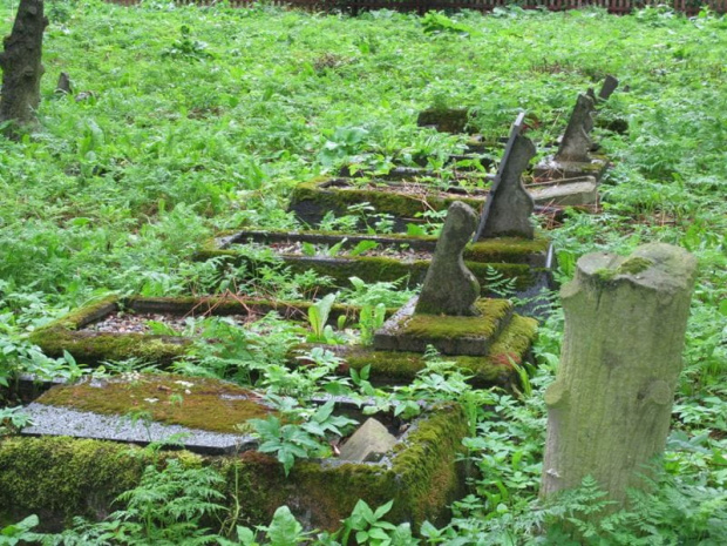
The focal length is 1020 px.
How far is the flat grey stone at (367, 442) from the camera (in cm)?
421.5
